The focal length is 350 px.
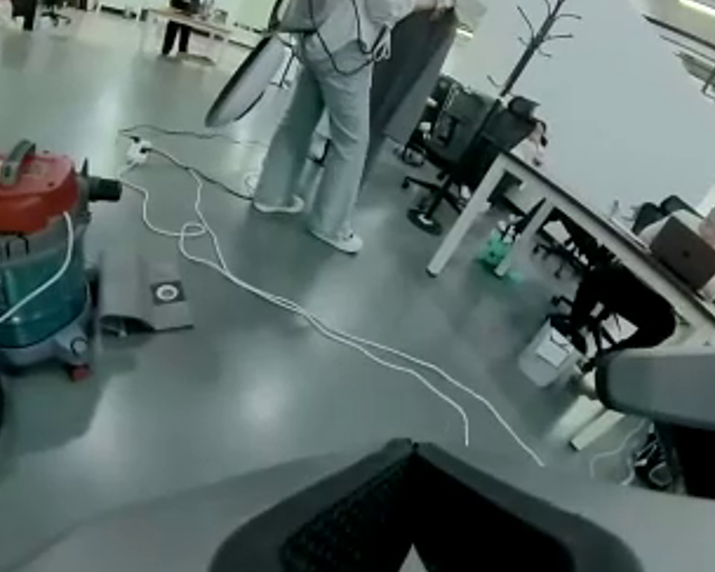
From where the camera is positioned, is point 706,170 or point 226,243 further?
point 706,170

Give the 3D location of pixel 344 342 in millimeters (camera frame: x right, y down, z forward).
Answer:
(-46, 192, 1199)

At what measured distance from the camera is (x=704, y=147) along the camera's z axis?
236.9 cm

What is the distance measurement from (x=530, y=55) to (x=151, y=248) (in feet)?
7.416

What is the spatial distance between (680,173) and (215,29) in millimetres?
5390

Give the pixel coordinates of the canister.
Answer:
(17, 253)

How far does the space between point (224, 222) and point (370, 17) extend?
98.5cm

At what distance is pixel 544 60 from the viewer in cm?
334.9

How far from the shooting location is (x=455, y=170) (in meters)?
2.404

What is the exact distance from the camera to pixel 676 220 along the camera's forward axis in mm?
1086

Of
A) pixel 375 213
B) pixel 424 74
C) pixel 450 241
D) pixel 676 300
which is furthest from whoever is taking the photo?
pixel 375 213

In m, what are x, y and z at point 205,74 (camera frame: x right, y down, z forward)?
(-1.724, -2.294, 3.435)

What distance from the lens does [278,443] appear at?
83.1 centimetres

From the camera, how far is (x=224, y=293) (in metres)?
1.148

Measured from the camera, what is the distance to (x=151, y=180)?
1.450 meters

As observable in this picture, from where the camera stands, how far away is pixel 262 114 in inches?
115.02

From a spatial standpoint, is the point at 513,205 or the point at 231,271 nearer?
the point at 231,271

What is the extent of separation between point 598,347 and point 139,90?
362.0 centimetres
